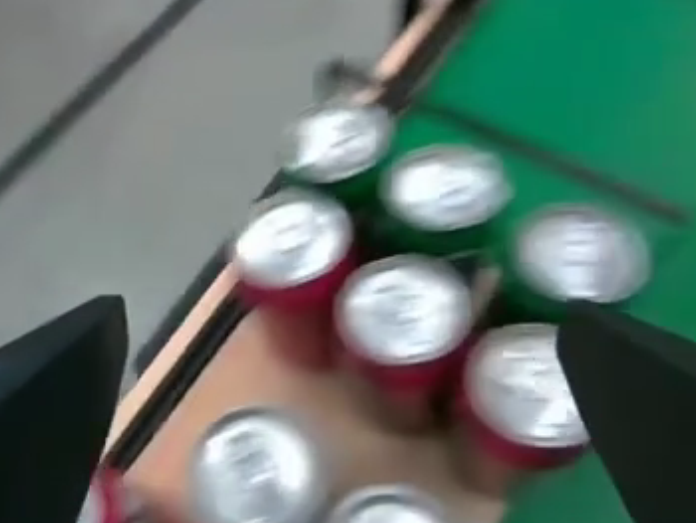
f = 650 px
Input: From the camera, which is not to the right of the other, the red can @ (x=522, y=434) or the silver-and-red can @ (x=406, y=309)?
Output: The silver-and-red can.
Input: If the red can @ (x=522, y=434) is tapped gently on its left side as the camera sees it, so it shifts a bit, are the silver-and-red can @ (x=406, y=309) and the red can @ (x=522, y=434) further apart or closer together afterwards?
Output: Further apart.
